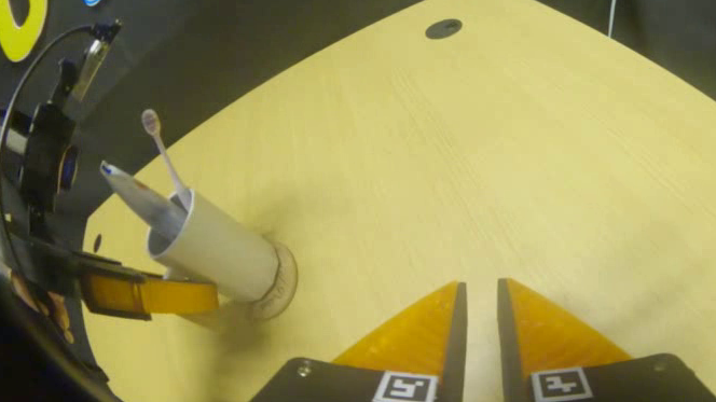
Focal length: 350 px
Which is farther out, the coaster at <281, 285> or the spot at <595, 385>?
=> The coaster at <281, 285> is farther.
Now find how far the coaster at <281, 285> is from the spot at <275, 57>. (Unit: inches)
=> 16.3 in
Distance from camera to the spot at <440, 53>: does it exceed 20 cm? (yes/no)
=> Yes
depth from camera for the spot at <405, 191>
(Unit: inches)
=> Roughly 12.1 in from the viewpoint.
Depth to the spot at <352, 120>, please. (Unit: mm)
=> It's roughly 402 mm from the lens.
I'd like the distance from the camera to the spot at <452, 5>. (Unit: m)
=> 0.442 m.
